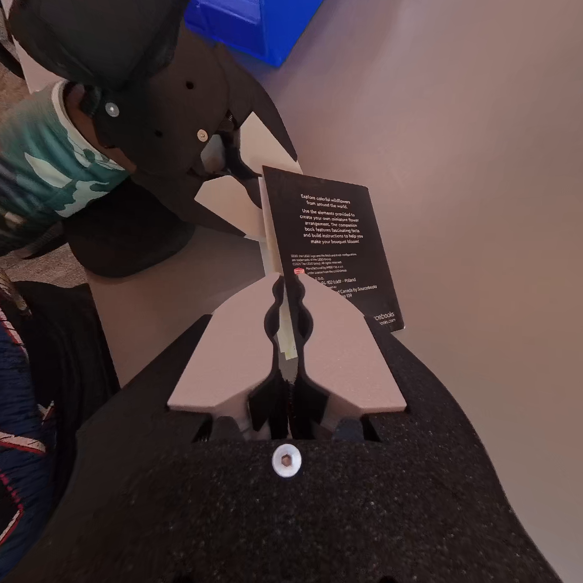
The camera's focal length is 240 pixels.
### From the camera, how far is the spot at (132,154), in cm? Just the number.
13.0

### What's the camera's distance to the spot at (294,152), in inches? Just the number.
6.6

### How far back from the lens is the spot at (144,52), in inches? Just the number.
2.5

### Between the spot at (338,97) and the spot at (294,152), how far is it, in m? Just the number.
0.107

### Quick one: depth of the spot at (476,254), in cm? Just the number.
19.2

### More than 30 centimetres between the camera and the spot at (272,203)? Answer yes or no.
No.

